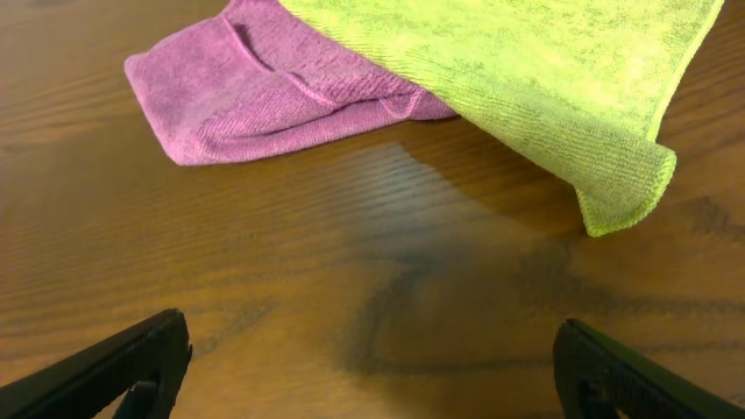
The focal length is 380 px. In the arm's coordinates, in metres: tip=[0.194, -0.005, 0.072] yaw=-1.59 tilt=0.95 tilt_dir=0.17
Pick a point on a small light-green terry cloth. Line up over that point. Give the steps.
Small light-green terry cloth: pixel (557, 70)
Going straight down, the gripper lands at: (416, 374)
Gap right in the image ≈ 0.088 m
Gap up in the image ≈ 0.154 m
Image right, in the arm's axes = (cos(yaw), sin(yaw)) = (cos(-1.59), sin(-1.59)) = (-0.019, -1.000)
Image up, in the arm's axes = (-sin(yaw), cos(yaw)) = (1.000, -0.019)
Move = gap right · image right + gap up · image up = 0.088 · (-0.019, -1.000) + 0.154 · (1.000, -0.019) = (0.152, -0.091) m
Target = tip + move = (0.194, -0.005) + (0.152, -0.091) = (0.346, -0.096) m
Length of the move = √(0.152² + (-0.091)²) = 0.177 m
Lined up already (within 0.02 m)? 0.177 ≥ 0.02, so no
